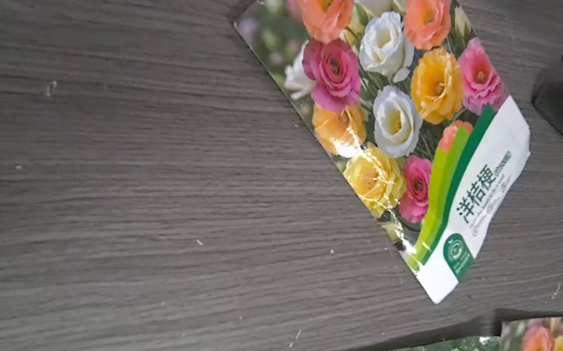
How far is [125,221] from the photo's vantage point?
0.16 m

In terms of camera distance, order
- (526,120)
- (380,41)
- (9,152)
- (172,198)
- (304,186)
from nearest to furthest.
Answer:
(9,152) → (172,198) → (304,186) → (380,41) → (526,120)

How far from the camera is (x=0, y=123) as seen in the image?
141mm

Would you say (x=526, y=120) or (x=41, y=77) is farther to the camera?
(x=526, y=120)

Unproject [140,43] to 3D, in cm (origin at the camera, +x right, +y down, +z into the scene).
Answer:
(-5.3, -4.6, 16.4)

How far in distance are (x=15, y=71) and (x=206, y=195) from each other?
3.02 inches

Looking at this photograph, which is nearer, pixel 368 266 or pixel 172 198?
pixel 172 198

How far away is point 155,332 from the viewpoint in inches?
6.32

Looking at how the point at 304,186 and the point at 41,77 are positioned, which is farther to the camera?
the point at 304,186

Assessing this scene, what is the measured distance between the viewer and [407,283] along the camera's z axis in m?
0.22

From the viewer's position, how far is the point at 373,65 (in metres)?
0.21

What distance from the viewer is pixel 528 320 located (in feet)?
0.89

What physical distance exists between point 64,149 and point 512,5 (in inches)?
10.20

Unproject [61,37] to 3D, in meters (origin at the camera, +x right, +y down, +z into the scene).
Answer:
(-0.077, -0.044, 0.152)

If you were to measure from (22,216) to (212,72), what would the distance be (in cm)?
8.6

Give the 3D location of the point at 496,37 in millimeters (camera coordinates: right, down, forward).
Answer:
(125, -74, 261)

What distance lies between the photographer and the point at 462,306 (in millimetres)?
241

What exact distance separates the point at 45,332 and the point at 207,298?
0.06m

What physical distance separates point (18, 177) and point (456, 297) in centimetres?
22.0

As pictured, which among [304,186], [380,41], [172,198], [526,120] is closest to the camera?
[172,198]

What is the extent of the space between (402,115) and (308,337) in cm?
11.3

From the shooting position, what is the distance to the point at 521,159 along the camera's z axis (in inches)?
10.50

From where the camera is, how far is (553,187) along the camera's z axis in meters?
0.28
